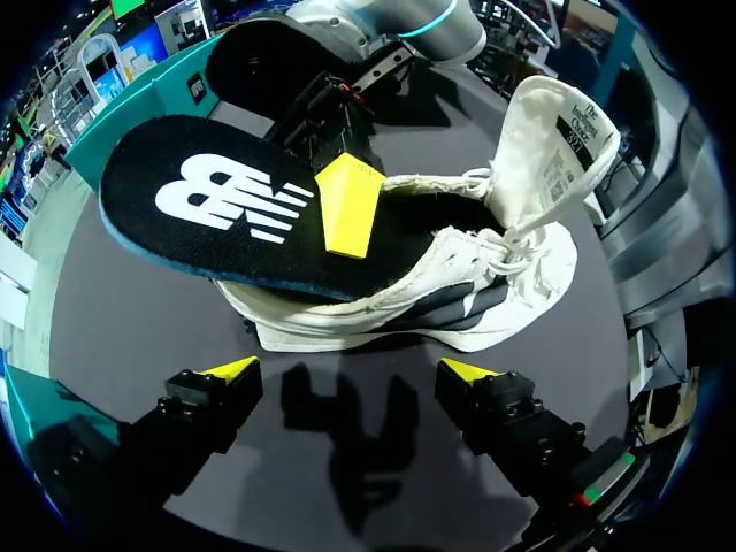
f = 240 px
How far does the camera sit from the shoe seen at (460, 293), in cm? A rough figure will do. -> Around 11 cm.
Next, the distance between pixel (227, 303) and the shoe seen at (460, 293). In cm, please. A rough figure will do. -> Best guess: 18 cm.
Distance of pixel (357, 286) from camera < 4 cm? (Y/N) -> N.
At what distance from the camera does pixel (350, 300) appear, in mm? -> Approximately 97 mm.
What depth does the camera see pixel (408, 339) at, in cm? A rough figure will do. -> I'd estimate 18 cm.
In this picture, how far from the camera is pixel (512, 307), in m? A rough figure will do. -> That's 0.14 m.
